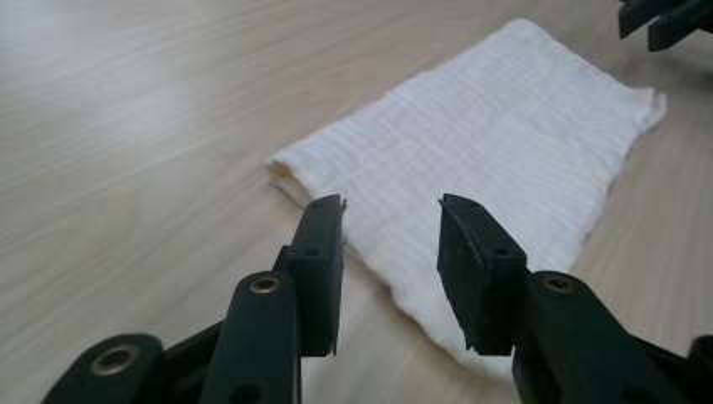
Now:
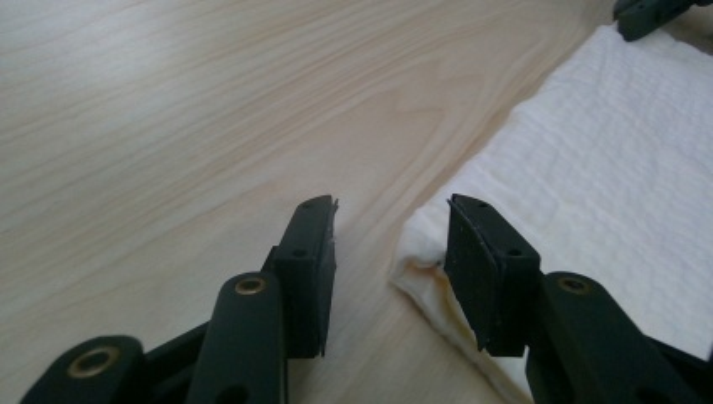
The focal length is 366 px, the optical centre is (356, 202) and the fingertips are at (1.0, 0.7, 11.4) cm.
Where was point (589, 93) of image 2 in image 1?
[449, 77]
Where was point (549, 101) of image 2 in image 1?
[413, 84]
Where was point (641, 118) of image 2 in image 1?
[492, 94]
